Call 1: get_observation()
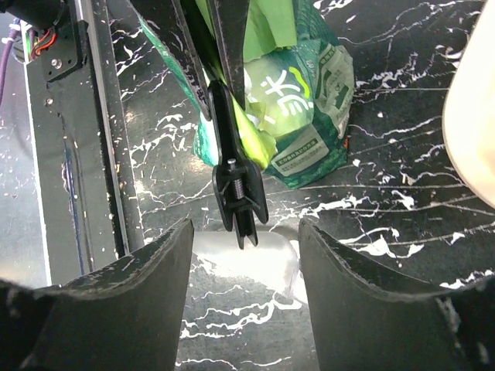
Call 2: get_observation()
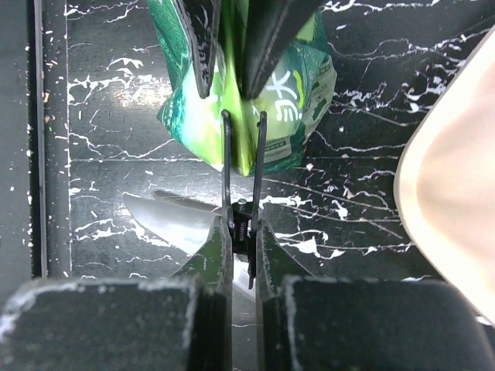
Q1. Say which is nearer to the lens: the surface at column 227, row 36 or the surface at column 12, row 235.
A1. The surface at column 227, row 36.

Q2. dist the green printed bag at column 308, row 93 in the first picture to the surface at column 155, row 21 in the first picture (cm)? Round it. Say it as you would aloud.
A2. Eleven centimetres.

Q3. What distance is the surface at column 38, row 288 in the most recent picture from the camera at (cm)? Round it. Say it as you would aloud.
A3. Three centimetres.

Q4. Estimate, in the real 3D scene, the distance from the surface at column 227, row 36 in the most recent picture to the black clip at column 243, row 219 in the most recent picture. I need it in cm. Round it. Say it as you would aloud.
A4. Eight centimetres.

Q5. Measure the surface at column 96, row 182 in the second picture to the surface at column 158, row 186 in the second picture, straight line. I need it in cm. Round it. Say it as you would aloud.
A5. Seven centimetres.

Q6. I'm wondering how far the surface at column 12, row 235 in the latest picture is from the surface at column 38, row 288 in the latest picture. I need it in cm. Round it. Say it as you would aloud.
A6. Thirty-eight centimetres.

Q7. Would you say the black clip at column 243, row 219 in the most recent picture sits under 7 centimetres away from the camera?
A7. Nope.

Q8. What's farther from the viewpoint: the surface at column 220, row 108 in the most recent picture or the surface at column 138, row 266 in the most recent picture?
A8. The surface at column 138, row 266 in the most recent picture.

